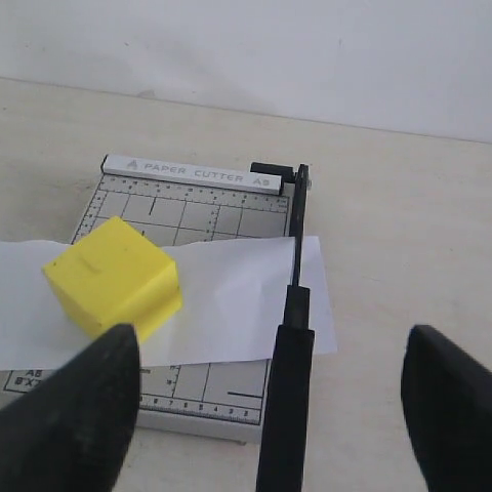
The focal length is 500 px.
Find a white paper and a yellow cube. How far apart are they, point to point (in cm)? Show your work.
White paper: at (17, 327), depth ≈ 36.6 cm
Yellow cube: at (113, 277), depth ≈ 32.7 cm
Offset across the image ≈ 8.9 cm
Depth offset = 36.6 - 32.7 = 3.9 cm
Straight-line distance = √(offset across the image² + depth offset²) = √(8.9² + 3.9²) = 9.7 cm
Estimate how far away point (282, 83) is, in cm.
55.2
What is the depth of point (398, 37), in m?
0.489
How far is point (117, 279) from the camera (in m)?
0.326
